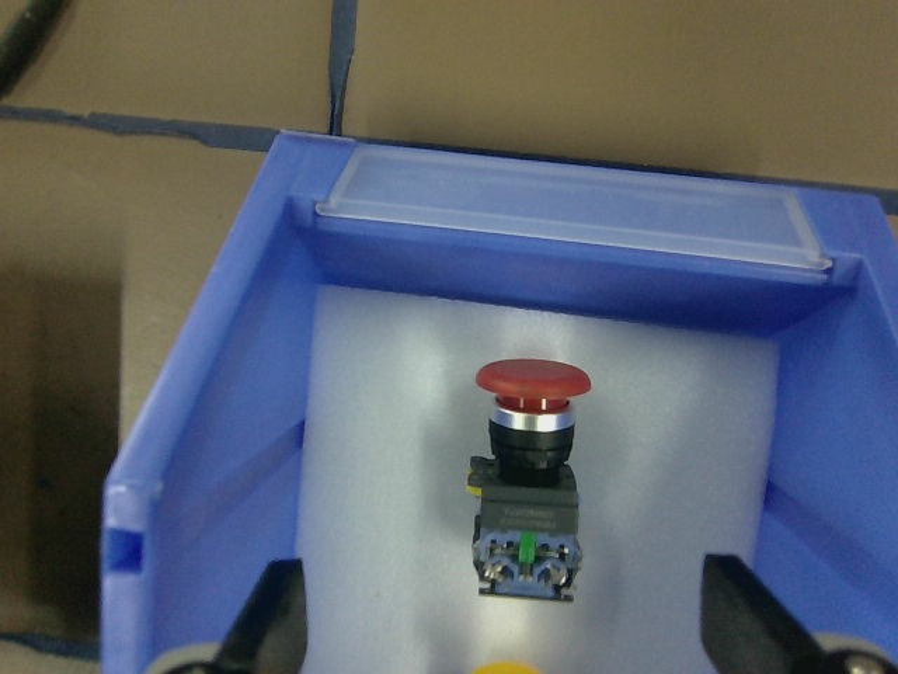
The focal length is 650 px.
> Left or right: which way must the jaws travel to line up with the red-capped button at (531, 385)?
right
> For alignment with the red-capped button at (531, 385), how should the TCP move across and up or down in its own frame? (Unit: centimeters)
right: 1.3, then up: 3.8
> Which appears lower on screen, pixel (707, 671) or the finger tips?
pixel (707, 671)
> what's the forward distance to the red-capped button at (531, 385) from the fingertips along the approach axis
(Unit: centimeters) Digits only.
5.4
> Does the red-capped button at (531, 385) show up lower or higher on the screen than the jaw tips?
higher
